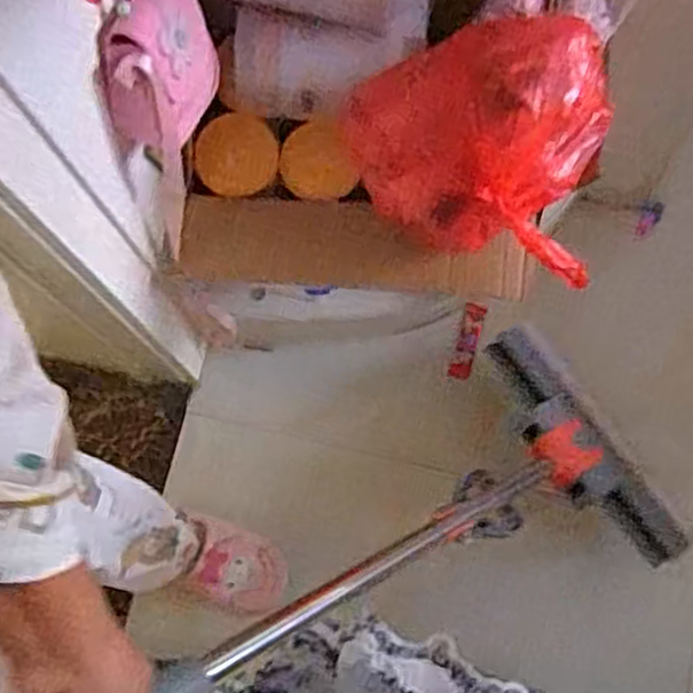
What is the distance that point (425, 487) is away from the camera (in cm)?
121.0

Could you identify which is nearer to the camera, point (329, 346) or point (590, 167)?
point (590, 167)

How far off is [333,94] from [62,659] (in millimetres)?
700

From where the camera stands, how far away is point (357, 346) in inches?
50.17

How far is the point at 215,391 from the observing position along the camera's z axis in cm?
128.8

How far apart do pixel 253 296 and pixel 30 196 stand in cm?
46.7

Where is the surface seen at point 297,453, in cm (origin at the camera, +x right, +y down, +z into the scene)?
(-7.4, 17.0, 125.7)

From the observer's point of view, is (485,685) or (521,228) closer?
(485,685)

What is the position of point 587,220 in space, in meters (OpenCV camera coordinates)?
(0.411, -0.208, 1.383)

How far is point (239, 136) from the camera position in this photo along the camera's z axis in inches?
39.34

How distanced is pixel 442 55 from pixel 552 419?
0.46 metres

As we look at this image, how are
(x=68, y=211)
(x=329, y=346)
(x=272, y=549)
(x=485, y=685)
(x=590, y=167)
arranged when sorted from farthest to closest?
(x=329, y=346) > (x=272, y=549) > (x=590, y=167) > (x=68, y=211) > (x=485, y=685)

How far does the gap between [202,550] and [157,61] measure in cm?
62.2

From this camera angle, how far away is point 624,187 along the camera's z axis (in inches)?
52.67

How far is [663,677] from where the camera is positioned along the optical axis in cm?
114.0

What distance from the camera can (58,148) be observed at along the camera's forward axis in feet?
2.52

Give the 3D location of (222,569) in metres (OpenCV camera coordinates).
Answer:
(-0.173, 0.319, 1.136)

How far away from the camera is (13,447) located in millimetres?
356

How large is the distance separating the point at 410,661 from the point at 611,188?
3.007 ft

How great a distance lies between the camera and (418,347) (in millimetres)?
1261

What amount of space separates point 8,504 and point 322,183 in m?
0.69

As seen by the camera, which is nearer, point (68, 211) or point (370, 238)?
point (68, 211)

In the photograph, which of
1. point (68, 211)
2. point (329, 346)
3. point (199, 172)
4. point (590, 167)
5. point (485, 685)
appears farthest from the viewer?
point (329, 346)
